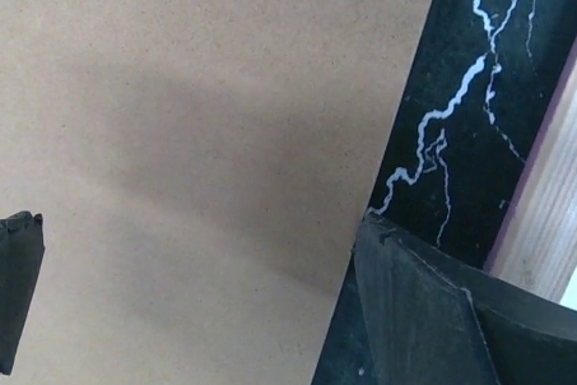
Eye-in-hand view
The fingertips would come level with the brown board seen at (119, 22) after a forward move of 6.2cm.
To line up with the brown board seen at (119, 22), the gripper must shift left.
